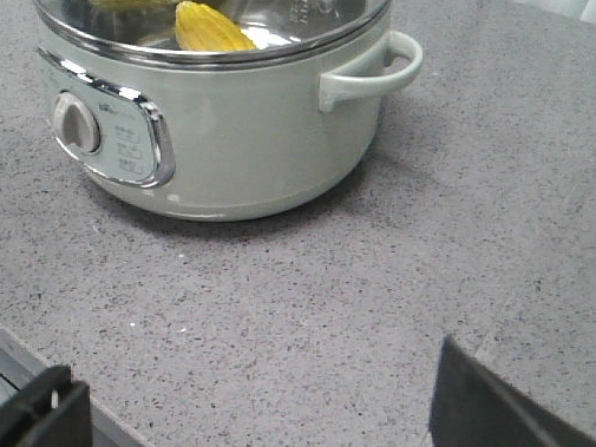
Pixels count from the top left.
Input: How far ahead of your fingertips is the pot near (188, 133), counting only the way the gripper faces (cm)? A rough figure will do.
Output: Approx. 24 centimeters
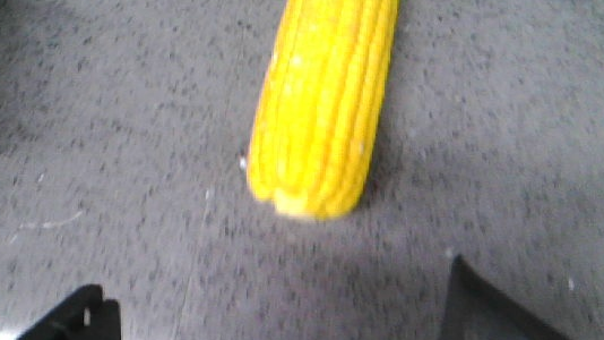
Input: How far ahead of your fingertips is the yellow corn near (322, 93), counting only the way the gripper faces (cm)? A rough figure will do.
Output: Approx. 12 centimeters
